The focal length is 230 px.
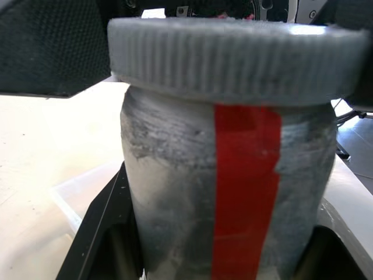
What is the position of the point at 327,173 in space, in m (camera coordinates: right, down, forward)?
(0.039, 0.009, 0.062)

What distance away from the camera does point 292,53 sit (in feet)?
0.153

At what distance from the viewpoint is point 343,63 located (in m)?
0.049

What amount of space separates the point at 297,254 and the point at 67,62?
3.22 inches

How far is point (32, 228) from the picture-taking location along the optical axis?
195 mm

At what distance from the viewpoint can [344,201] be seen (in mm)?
237

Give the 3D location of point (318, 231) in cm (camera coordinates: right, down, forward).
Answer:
(3.6, 2.5, 6.2)

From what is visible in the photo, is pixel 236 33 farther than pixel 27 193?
No

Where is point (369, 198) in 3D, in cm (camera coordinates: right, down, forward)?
(19.7, 6.2, 24.3)

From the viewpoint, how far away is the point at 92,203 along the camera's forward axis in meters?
0.066

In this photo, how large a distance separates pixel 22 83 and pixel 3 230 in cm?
19.9

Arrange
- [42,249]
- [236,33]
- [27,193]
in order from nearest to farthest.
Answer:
[236,33], [42,249], [27,193]

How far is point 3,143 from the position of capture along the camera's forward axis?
317mm

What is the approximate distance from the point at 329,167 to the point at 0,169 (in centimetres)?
32.8

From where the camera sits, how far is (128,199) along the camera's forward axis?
0.213 feet

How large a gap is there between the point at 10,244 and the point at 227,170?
21.1 cm

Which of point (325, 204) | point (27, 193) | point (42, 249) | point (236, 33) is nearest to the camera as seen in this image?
point (236, 33)

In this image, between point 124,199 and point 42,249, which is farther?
point 42,249

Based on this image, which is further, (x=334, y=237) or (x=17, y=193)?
(x=17, y=193)

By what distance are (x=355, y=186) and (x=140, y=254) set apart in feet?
0.937

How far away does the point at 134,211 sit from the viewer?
0.063m

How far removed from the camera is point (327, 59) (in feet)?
0.157
